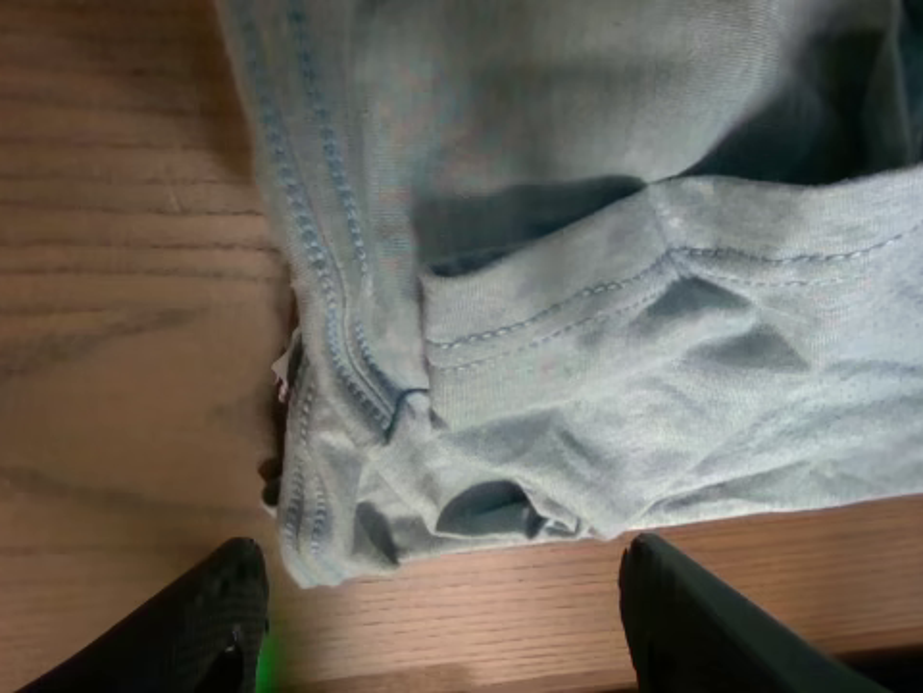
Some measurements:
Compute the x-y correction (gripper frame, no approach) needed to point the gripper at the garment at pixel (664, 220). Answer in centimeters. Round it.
5 to the right, 4 up

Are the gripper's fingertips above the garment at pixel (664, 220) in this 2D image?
no

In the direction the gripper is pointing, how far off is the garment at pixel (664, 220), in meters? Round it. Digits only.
0.06

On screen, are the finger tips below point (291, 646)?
no

